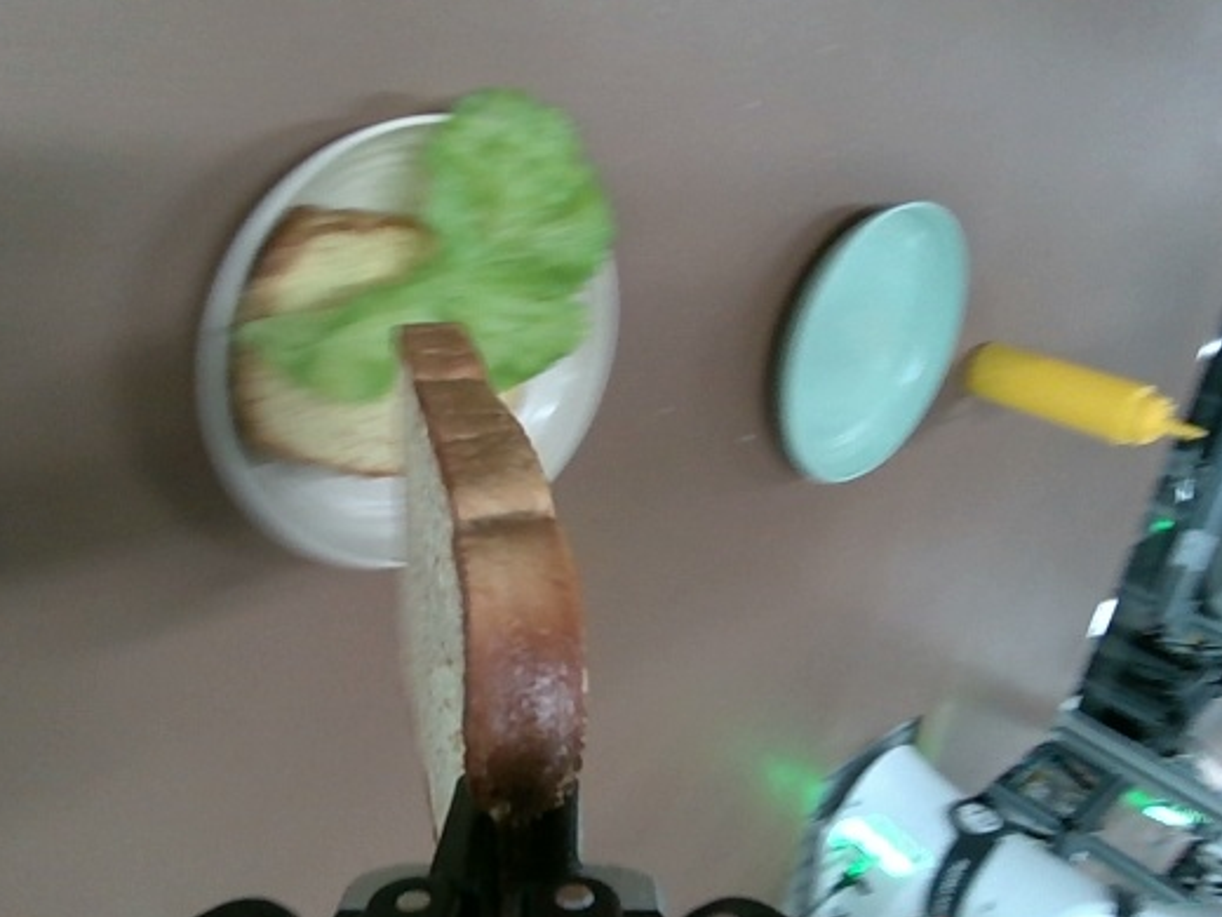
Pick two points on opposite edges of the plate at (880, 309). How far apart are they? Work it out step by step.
Real size ≈ 19.8 cm
Opposite edges: (836, 479), (905, 206)
Size in the image = √((905 − 836)² + (479 − 206)²) = 282 px
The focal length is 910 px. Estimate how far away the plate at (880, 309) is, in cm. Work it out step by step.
Depth = focal length × real size ÷ size in the image = 910 × 19.8 ÷ 282 = 63.9 cm
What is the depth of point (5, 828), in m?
0.376
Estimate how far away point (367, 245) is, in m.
0.369
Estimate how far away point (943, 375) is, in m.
0.771
